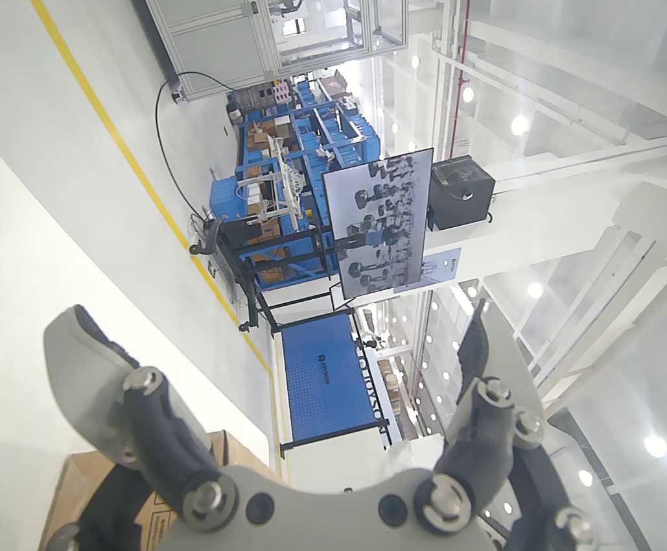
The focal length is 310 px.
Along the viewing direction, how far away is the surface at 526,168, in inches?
Maybe 152.2 in.

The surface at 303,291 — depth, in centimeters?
That's 362.4 cm.

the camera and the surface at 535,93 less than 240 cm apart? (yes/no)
No

